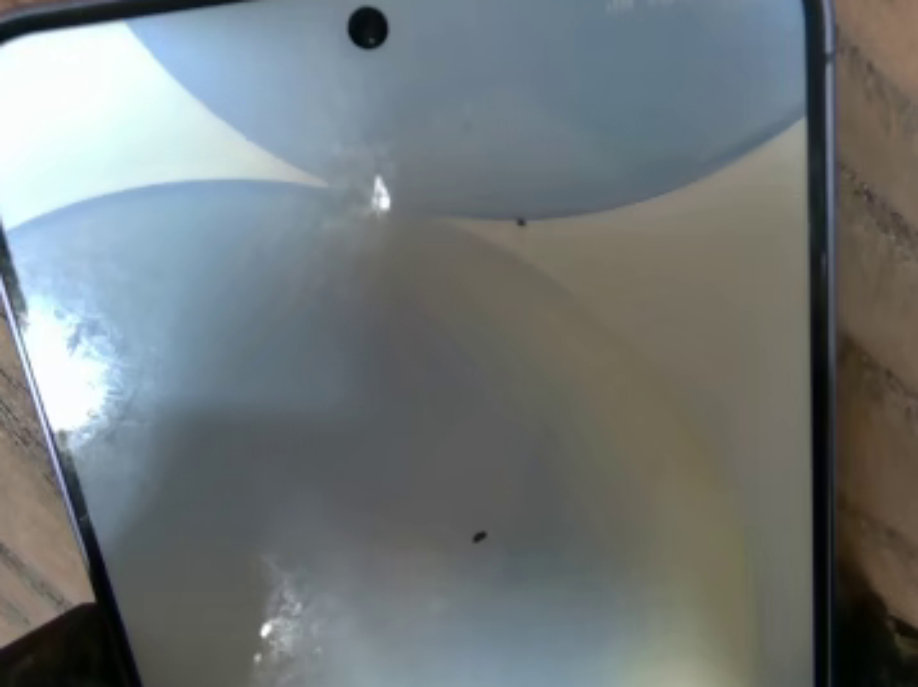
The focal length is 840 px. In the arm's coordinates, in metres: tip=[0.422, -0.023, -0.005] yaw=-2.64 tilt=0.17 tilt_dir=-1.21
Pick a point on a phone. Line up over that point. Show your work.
Phone: pixel (403, 203)
Where the gripper would land: (486, 652)
Error right in the image ≈ -0.008 m
Error up in the image ≈ 0.051 m
Image right, in the arm's axes = (cos(yaw), sin(yaw)) = (cos(-2.64), sin(-2.64)) = (-0.877, -0.481)
Image up, in the arm's axes = (-sin(yaw), cos(yaw)) = (0.481, -0.877)
Move = error right · image right + error up · image up = -0.008 · (-0.877, -0.481) + 0.051 · (0.481, -0.877) = (0.032, -0.041) m
New position = tip + move = (0.422, -0.023) + (0.032, -0.041) = (0.454, -0.064) m
Distance to move = √(0.032² + (-0.041)²) = 0.052 m
Lined up before the move (within 0.02 m)? 0.052 ≥ 0.02, so no
